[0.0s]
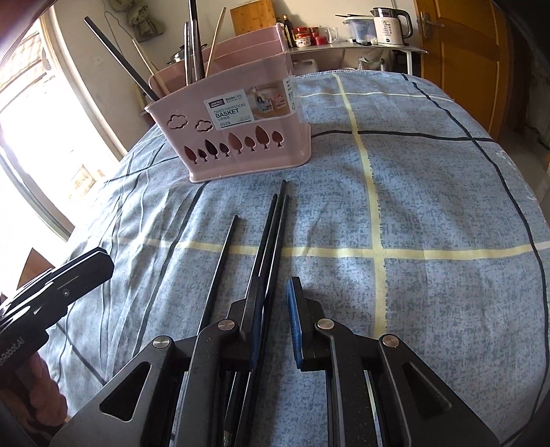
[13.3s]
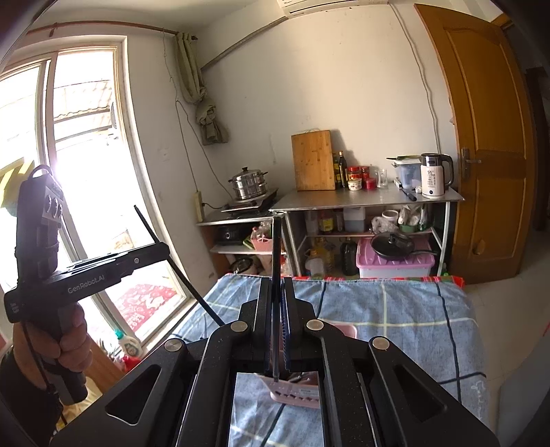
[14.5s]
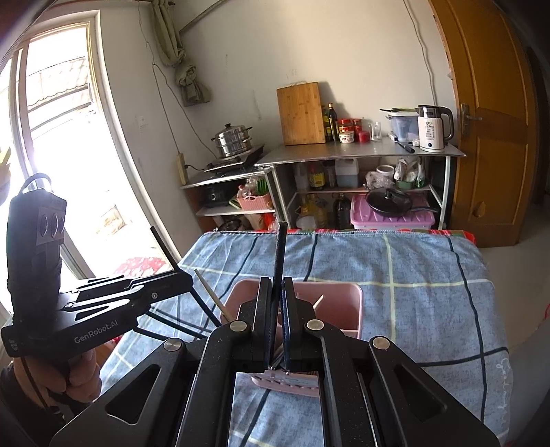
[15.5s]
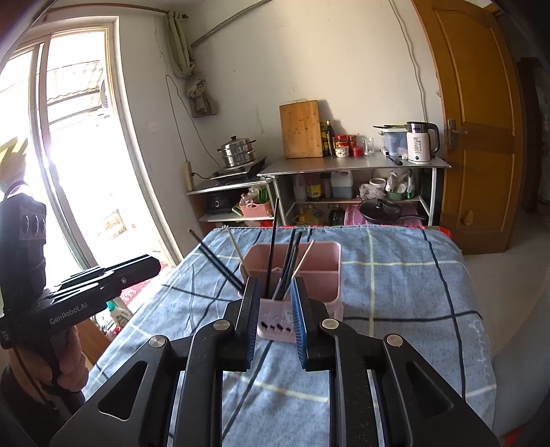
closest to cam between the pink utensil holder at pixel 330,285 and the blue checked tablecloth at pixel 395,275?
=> The pink utensil holder.
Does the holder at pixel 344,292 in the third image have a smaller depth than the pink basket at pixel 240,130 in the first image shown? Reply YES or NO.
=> NO.
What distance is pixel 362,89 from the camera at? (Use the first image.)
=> 29.2 centimetres.
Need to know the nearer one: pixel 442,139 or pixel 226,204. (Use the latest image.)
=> Pixel 442,139.
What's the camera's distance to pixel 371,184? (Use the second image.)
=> 132.5 centimetres.
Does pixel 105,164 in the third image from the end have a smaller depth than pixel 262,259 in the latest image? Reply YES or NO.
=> NO.
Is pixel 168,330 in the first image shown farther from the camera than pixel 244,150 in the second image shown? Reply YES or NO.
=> NO.
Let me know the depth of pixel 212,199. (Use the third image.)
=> 159.1 centimetres.
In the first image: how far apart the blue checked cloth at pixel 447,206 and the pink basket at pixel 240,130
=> 19.0 centimetres.
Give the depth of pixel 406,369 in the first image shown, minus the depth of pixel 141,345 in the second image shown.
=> -106.4 centimetres.
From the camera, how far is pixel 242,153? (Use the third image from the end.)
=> 174.5 centimetres.
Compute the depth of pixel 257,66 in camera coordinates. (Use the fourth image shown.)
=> 133.1 centimetres.
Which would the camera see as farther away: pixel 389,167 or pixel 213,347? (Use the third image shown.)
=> Pixel 389,167.
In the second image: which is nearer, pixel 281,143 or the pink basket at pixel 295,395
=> The pink basket at pixel 295,395.
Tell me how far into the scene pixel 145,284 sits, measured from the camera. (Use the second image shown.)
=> 224.8 centimetres.
